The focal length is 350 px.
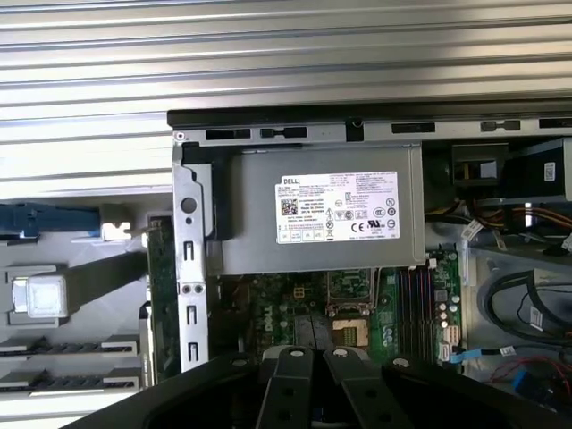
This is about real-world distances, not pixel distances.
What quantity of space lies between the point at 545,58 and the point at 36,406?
66.3 centimetres

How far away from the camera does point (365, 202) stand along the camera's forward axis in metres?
0.223

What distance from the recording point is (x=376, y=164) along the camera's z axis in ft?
0.731

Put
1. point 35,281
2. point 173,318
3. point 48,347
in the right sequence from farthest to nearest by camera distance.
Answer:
point 48,347
point 173,318
point 35,281

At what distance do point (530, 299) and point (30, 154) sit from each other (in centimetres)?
54.8

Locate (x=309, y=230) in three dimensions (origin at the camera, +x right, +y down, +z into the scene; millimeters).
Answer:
(15, 7, 223)

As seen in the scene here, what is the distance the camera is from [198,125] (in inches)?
8.27

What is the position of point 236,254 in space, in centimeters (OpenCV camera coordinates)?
(-3.1, 2.3, 22.2)

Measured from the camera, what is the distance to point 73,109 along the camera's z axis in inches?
14.80

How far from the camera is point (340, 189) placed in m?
0.223

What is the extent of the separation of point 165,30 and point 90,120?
12.5 cm

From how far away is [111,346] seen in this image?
354 millimetres

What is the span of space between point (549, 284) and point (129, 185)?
43.1cm

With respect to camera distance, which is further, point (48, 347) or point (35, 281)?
point (48, 347)

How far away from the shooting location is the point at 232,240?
0.728 ft

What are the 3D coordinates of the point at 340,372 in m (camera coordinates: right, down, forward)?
(0.016, 0.045, 0.102)

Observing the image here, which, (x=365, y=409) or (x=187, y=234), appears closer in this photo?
(x=365, y=409)

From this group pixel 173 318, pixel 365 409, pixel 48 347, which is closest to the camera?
pixel 365 409

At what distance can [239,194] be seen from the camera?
22.1cm

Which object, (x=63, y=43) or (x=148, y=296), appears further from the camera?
(x=63, y=43)

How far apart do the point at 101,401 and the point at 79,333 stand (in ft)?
0.260

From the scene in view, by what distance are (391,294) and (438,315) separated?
51 millimetres

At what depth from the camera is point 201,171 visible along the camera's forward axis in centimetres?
20.8
